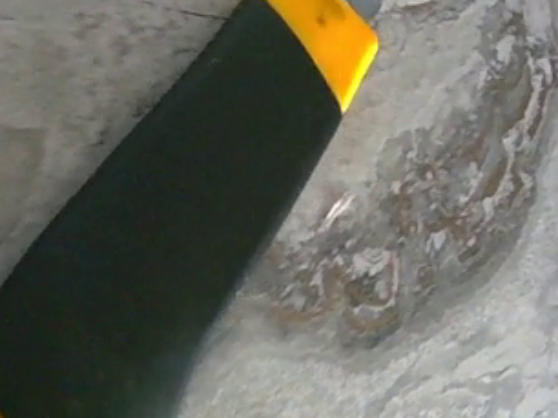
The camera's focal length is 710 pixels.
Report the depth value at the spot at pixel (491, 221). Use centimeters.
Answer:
19.8 cm
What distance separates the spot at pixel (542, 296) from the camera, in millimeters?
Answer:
213 mm
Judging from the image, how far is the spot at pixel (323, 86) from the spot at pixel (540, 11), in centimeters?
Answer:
9.3 cm
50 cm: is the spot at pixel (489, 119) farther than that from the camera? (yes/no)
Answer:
no
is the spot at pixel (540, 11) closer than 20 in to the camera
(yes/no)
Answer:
yes
